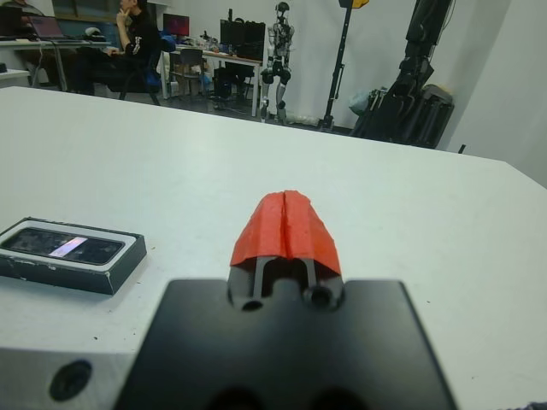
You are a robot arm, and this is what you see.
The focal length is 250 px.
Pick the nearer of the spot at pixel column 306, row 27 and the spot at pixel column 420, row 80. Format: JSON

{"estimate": "spot at pixel column 420, row 80"}

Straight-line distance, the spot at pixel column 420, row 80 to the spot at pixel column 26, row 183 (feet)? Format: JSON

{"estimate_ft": 6.5}

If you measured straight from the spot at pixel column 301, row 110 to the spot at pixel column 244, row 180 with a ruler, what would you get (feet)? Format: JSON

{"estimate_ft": 9.7}

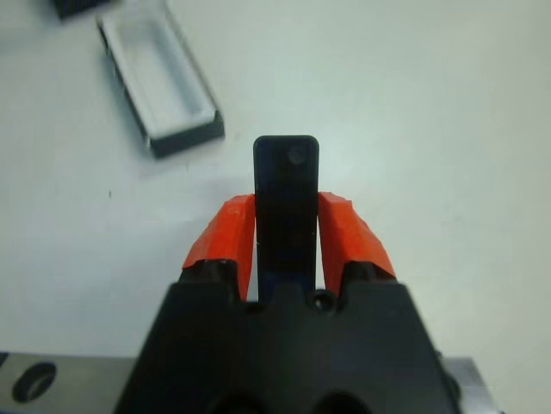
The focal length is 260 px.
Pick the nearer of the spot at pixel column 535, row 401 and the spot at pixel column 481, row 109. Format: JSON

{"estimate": "spot at pixel column 535, row 401"}

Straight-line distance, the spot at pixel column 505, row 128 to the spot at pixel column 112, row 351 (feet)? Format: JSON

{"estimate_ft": 1.1}

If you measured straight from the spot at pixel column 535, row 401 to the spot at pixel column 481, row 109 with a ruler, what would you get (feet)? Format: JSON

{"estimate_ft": 0.7}

